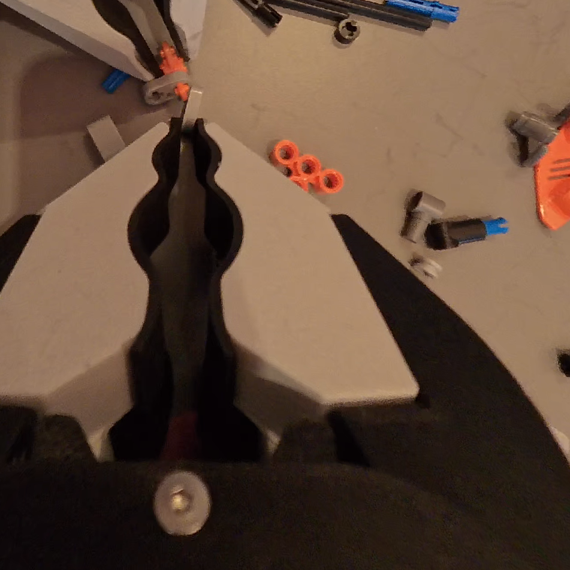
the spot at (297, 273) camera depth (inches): 3.4
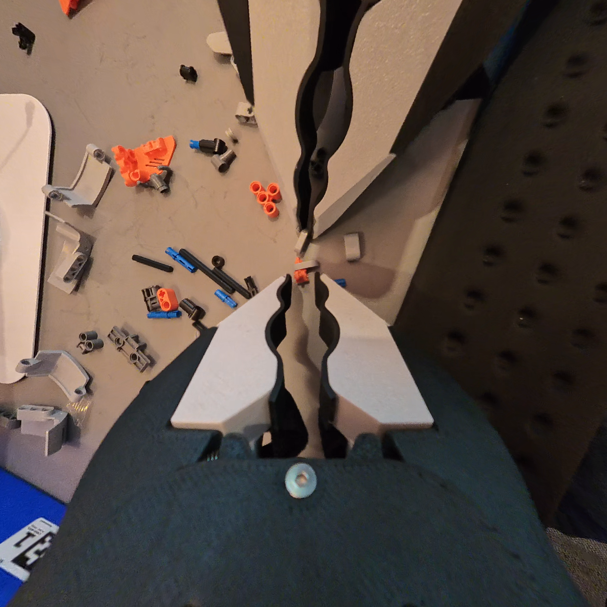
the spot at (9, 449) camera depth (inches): 8.4
